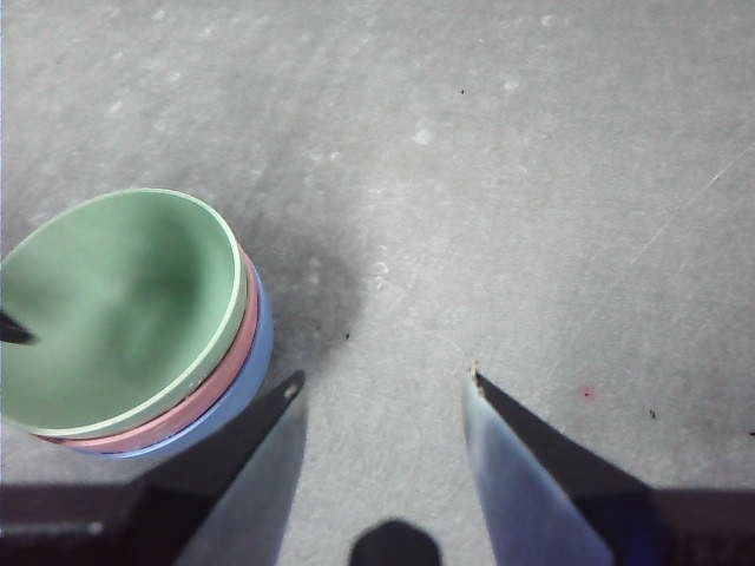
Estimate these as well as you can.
For alignment with the green bowl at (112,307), would you move the gripper left or right?
Answer: For the green bowl, it's left.
Moving forward 5 in along where it's aimed, does the hand stay short of the green bowl? Write 1 for yes and 0 for no.
Answer: 1
